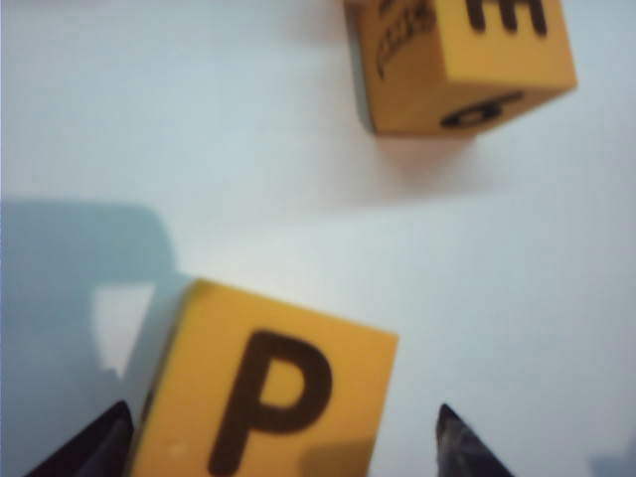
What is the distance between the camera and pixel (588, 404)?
7.5 inches
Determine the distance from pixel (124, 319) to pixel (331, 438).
2.9 inches
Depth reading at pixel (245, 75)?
6.3 inches
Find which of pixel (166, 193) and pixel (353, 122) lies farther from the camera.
pixel (353, 122)
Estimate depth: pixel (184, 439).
3.5 inches
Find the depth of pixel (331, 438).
3.9 inches
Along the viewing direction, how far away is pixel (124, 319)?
5.3 inches
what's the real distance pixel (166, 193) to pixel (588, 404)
7.4 inches
